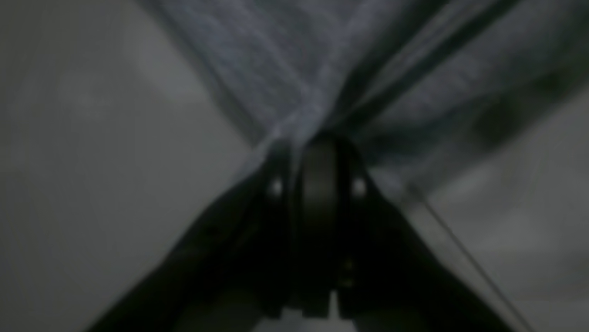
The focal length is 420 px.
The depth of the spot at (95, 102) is 15.3 cm.
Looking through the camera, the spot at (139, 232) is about 15.5 cm away.
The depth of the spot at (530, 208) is 11.0 cm.
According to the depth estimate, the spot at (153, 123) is 14.6 cm from the camera.
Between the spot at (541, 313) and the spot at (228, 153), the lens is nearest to the spot at (541, 313).
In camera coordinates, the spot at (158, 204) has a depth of 15.1 cm.
